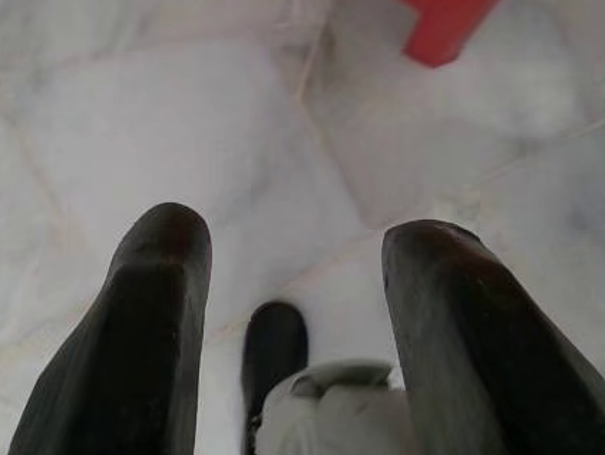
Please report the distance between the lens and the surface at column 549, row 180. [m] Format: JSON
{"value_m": 0.680}
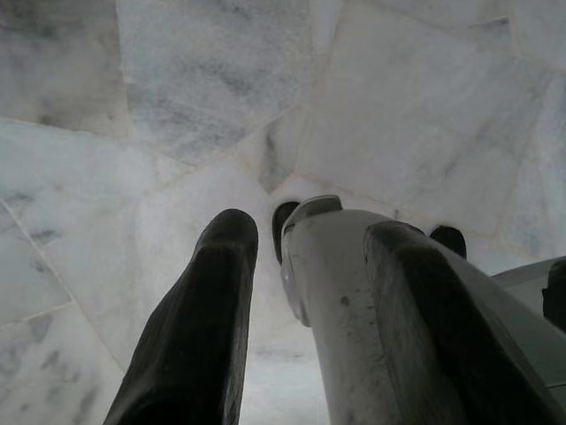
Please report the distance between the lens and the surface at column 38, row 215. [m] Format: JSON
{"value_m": 0.609}
